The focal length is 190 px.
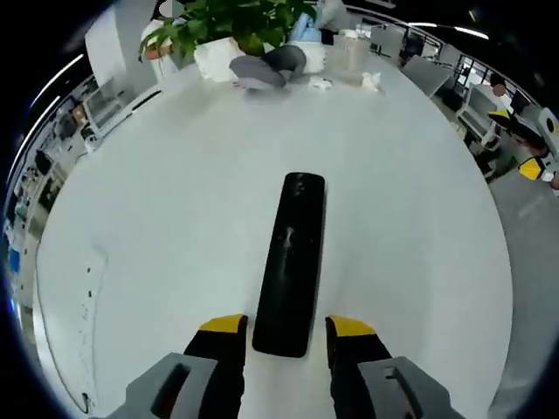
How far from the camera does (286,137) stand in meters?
0.22

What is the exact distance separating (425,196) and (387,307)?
0.14 m

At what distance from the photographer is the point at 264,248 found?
0.499 ft

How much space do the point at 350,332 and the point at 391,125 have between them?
1.023 ft

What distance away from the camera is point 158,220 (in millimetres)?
164

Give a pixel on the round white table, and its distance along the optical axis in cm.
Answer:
(175, 201), 17.5 cm

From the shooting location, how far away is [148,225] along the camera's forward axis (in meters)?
0.16

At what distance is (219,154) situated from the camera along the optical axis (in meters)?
0.21

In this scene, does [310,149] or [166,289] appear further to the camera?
[310,149]

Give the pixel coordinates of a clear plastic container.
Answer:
[351, 54]

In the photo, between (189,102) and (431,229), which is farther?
(189,102)

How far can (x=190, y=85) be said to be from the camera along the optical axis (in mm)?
365

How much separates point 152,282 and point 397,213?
255mm

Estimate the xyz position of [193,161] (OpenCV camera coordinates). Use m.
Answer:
(-0.122, -0.080, 0.202)

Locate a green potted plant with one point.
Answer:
[218, 30]

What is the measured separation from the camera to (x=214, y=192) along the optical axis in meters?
0.18

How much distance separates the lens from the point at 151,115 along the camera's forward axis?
11.56 inches

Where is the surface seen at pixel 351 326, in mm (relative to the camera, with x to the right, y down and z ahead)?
(34, 57, 87)

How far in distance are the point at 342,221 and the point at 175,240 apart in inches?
6.29

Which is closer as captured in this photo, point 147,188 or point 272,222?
point 272,222
